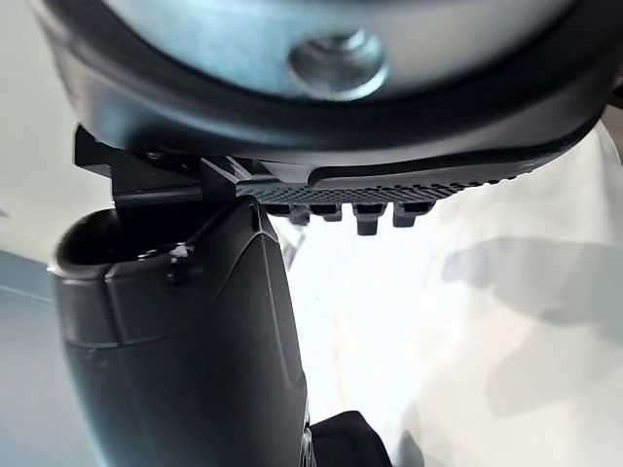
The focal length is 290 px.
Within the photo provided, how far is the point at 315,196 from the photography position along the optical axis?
0.090m

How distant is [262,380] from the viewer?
0.225ft

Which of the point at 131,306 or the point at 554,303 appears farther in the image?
the point at 554,303

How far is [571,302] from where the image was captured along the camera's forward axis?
15.8 cm

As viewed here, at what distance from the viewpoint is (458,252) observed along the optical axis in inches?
9.63

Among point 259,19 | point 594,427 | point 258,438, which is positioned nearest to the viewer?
point 259,19

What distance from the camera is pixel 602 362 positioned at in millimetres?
137

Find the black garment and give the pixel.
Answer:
[346, 443]

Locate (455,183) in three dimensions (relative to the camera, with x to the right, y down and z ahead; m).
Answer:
(0.036, -0.014, 0.076)

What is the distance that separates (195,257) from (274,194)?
4.3cm

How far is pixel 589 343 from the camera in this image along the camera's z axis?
0.144 m

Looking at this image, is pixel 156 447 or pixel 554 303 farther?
pixel 554 303

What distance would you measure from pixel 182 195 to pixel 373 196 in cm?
5.4

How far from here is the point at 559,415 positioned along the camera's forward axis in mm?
144

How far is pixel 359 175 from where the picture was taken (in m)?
0.072

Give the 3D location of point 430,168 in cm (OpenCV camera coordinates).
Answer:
(2.6, -1.6, 6.8)

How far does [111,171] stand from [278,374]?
61 mm

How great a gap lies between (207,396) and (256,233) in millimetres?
34
